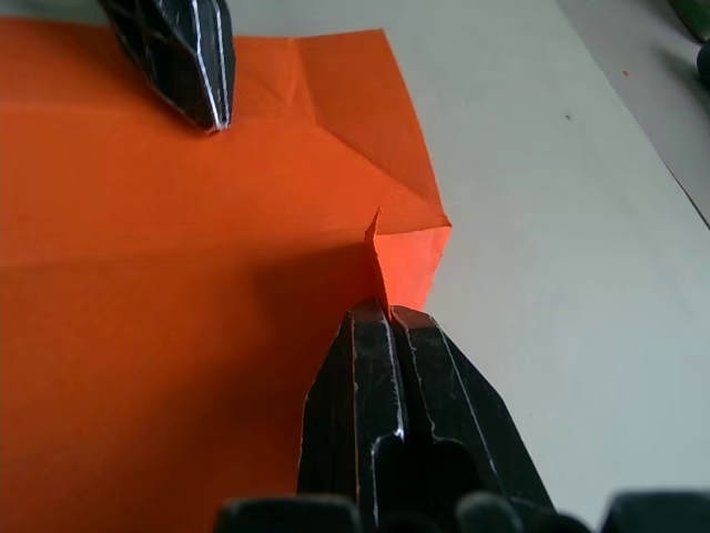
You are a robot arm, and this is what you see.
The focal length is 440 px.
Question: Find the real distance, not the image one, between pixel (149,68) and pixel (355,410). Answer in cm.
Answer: 10.8 cm

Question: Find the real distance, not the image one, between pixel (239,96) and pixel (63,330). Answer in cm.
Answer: 8.3 cm

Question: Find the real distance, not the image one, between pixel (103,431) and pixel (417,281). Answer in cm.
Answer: 7.8 cm

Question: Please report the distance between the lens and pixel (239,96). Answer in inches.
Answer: 5.2 in

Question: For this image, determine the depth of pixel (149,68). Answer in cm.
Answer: 11.7 cm

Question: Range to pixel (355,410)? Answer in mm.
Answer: 61 mm

